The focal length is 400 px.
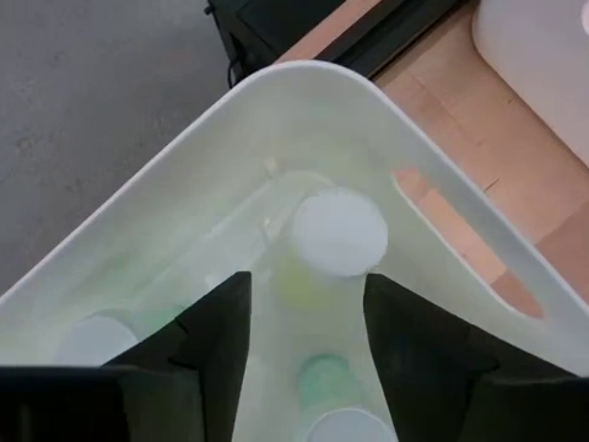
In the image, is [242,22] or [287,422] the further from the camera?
[242,22]

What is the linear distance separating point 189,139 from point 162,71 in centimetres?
104.7

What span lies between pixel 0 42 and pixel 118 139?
45.3 centimetres

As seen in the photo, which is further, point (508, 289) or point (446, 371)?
point (508, 289)

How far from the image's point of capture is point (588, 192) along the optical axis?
17.7cm

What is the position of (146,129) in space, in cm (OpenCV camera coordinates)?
(-38.5, -23.7, 101.1)

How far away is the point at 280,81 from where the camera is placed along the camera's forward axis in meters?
0.101

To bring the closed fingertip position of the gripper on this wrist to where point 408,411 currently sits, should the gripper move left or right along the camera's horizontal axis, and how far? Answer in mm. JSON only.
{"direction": "right", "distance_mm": 18}

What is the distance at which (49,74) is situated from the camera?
3.396 ft

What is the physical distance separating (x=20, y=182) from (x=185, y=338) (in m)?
1.196

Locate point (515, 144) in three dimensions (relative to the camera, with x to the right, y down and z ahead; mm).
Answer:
(97, -34, 178)

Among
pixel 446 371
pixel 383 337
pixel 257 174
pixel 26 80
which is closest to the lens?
pixel 446 371

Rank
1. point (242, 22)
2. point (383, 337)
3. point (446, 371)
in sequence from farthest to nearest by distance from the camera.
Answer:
point (242, 22) > point (383, 337) > point (446, 371)

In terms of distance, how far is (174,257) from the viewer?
17.0 centimetres

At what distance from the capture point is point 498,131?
17.9 centimetres

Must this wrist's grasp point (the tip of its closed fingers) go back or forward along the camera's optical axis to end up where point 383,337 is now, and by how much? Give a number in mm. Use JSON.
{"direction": "back", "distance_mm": 19}

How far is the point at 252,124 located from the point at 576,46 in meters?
0.113

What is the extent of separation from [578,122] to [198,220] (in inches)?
6.12

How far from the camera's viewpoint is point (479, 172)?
17.7cm

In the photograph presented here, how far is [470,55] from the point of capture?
182 millimetres

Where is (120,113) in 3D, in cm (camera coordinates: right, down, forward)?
(-45.6, -28.1, 101.7)

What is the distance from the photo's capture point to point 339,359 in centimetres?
16.9

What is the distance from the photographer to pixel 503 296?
0.565ft

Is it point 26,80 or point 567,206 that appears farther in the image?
point 26,80

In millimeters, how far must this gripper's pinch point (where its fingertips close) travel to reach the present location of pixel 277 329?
67

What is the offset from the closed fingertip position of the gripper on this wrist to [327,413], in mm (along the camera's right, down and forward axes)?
(4, 32, -3)

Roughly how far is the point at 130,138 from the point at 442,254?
102.2cm
